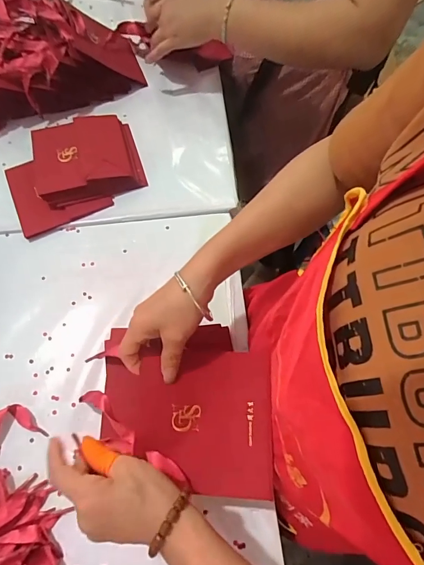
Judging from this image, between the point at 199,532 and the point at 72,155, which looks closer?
the point at 199,532

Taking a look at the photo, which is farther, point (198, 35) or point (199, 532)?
point (198, 35)

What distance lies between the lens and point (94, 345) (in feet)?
1.553

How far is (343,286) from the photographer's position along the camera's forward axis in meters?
0.194

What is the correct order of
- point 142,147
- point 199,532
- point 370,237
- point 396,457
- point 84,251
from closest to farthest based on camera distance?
point 396,457
point 370,237
point 199,532
point 84,251
point 142,147

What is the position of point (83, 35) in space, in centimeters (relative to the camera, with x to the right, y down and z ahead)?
(-20.6, -39.3, 57.9)

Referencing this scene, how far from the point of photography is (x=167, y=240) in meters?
0.540

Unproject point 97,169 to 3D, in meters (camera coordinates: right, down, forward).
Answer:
(-0.166, -0.163, 0.524)

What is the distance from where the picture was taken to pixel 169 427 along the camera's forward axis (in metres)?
0.371

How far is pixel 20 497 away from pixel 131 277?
11.53 inches

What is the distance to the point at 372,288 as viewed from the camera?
0.179 meters

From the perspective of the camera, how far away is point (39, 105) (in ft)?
1.965

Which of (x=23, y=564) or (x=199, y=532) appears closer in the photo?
(x=199, y=532)

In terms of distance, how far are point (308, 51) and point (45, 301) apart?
507 millimetres

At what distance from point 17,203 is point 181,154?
0.271 m

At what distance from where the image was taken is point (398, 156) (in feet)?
0.681

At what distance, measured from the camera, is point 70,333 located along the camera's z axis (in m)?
0.475

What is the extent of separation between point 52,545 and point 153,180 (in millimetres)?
487

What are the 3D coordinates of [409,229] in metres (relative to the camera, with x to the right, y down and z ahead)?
(0.088, -0.023, 0.172)

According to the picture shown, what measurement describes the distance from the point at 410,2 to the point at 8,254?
62.7 centimetres

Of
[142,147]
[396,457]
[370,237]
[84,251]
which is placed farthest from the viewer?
[142,147]

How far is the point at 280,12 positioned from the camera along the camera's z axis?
0.512 meters

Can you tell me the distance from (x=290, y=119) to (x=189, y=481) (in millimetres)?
637
